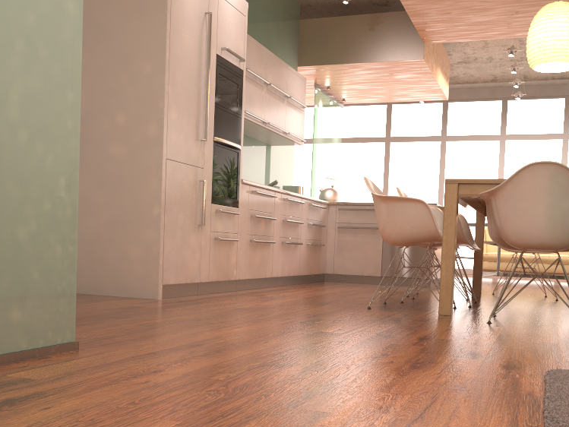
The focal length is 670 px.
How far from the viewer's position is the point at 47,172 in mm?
2081

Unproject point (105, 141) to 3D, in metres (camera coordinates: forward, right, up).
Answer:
(4.47, -1.17, 0.46)

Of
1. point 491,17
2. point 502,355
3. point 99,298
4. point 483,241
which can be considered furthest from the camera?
point 491,17

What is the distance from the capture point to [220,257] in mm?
5075

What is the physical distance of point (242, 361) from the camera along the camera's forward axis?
6.86 feet

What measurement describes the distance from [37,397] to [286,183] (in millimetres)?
6866

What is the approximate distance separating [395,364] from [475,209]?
3.13 metres

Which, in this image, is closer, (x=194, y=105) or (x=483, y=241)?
(x=194, y=105)

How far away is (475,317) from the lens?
12.7ft

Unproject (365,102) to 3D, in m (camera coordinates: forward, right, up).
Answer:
(10.38, 1.24, 1.67)

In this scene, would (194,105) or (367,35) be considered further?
(367,35)

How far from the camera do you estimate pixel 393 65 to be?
833 cm

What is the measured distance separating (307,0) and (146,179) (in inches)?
195

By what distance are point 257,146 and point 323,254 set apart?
54.8 inches

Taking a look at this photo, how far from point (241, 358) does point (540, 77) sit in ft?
35.3

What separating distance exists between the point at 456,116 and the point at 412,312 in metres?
8.74

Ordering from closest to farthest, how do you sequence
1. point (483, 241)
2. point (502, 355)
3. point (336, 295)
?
point (502, 355)
point (336, 295)
point (483, 241)

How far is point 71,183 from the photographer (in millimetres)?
2185

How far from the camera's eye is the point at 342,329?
3.05m

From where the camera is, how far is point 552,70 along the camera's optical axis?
519cm

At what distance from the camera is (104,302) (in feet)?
12.8

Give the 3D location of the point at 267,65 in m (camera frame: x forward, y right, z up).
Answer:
(6.68, -0.17, 1.42)

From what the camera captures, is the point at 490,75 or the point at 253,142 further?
the point at 490,75
